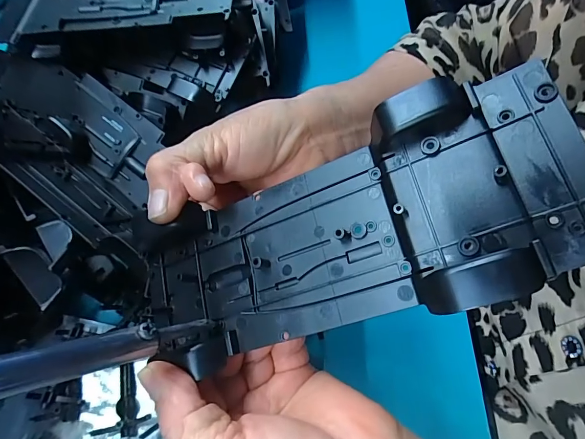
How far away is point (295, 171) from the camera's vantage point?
0.211 m

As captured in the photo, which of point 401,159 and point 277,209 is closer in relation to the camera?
point 401,159

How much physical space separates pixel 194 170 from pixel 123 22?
0.660 ft

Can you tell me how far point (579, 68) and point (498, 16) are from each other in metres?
0.079

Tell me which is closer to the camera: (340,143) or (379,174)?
(379,174)

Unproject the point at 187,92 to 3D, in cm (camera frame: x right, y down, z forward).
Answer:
(-8.0, -9.8, 29.8)

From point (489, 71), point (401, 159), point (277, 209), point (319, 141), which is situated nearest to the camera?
point (401, 159)

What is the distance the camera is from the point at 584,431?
0.641 feet

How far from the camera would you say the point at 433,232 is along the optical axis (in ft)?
0.445

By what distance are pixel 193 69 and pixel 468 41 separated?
0.725 ft

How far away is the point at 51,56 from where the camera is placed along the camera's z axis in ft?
1.053

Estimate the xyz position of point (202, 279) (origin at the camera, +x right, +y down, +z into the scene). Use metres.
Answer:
(-0.043, 0.029, 0.186)

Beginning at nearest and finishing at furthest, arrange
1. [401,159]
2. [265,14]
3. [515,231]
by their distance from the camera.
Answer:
[515,231] → [401,159] → [265,14]

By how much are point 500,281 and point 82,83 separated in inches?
13.13

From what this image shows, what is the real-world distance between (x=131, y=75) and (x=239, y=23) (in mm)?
104

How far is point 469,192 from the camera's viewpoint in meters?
0.134

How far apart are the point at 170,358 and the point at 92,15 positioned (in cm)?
28.1

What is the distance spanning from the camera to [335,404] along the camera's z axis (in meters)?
0.163

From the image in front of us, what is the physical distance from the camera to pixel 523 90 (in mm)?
130

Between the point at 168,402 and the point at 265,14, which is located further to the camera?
the point at 265,14

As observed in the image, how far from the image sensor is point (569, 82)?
0.241 metres

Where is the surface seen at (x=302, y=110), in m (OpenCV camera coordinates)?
(0.006, -0.059, 0.206)

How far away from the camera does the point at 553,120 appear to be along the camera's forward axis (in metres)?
0.125
